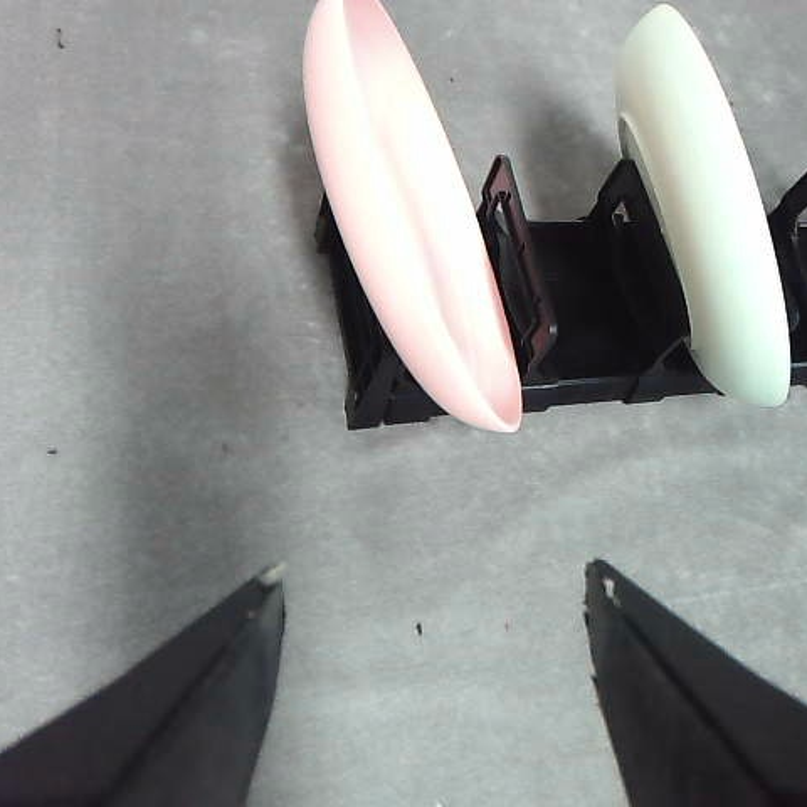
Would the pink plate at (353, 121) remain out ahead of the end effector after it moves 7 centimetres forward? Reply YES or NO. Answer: YES
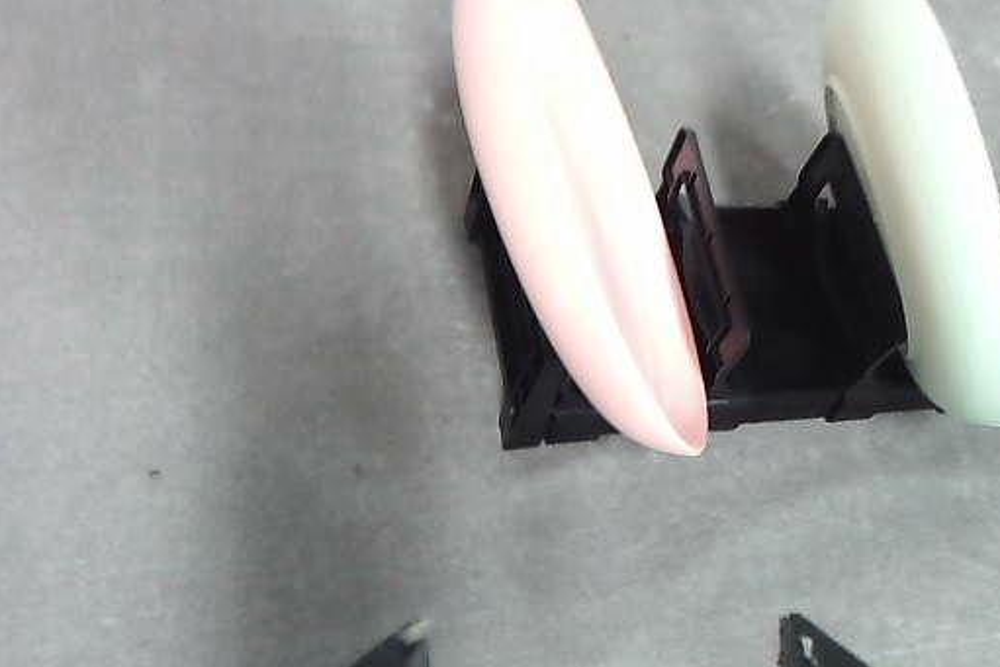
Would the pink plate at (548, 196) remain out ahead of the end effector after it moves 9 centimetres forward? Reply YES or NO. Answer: YES
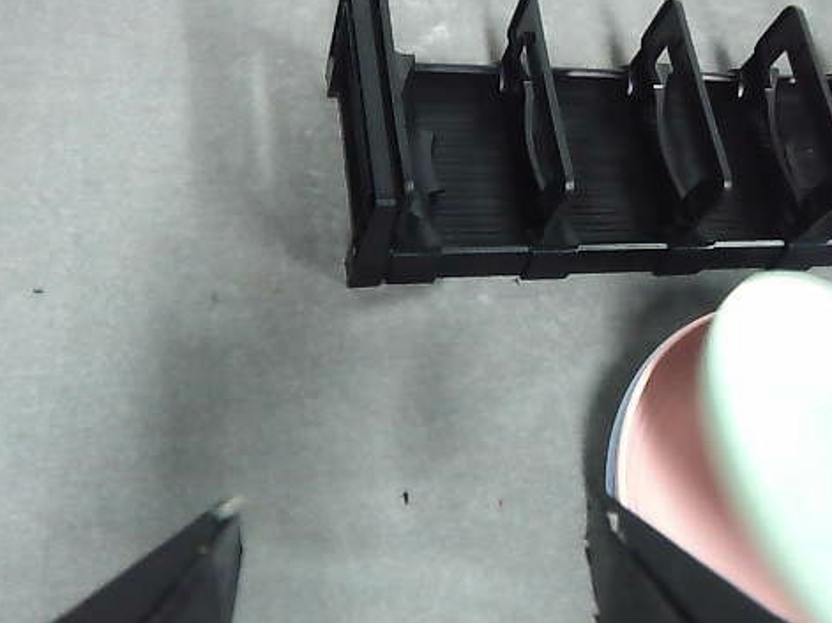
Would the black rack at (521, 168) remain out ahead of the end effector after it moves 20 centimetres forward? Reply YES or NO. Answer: YES
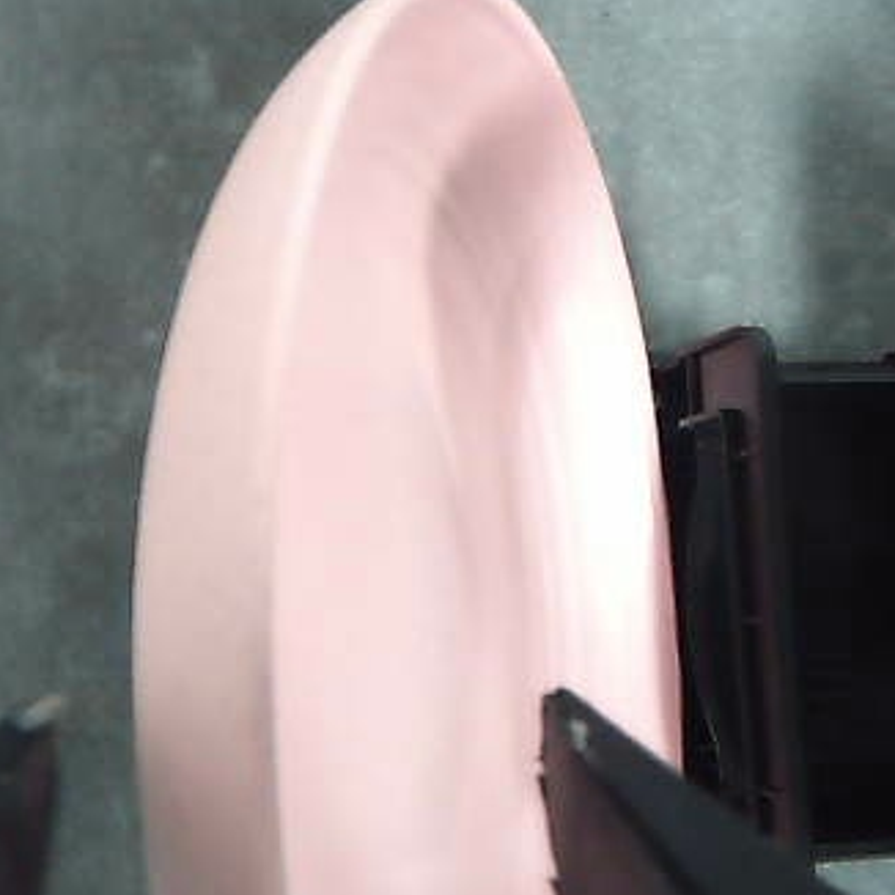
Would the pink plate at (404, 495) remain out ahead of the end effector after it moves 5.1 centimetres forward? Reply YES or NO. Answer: YES
